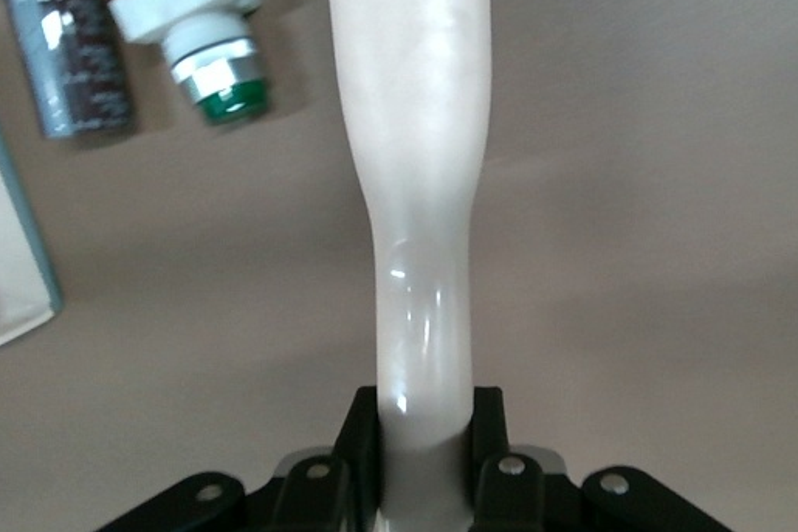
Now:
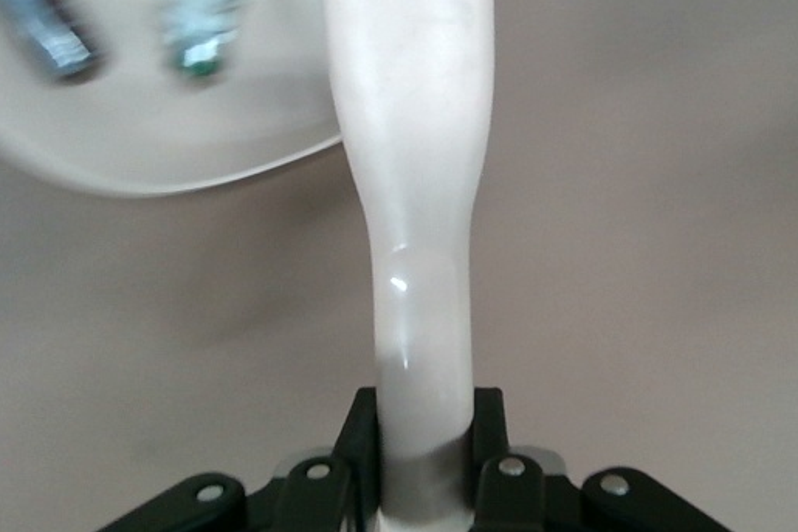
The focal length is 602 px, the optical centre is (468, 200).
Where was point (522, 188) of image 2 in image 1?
[319, 366]
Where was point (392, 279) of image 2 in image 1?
moved
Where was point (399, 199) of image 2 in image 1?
moved
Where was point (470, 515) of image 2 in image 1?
moved
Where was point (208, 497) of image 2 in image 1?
on the gripper
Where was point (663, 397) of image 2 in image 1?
out of view
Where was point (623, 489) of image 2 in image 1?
on the gripper
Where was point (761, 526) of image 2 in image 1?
out of view
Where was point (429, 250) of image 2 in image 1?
moved
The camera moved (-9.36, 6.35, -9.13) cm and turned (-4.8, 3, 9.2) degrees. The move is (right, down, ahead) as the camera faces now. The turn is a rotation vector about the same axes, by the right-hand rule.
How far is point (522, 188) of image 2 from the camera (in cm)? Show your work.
Same point in image 1: (319, 366)
Lens distortion: small
Without the rotation = (319, 366) rotated by (4.8, -3, -9.2) degrees = (313, 339)
Parallax in x = 313 - 522 = -209 px
Pixels from centre = 313 - 468 = -155 px
Depth = (focal length * move right - pixels from centre * move ahead) / parallax = (602 * (-9.36) - (-155) * (-9.13)) / (-209) = (-5634.72 - 1415.15) / (-209) = -7049.87 / (-209) = 33.7 cm
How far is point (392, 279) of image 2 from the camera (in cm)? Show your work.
Same point in image 1: it moved, so can't triangulate
Depth ≈ 15.1 cm
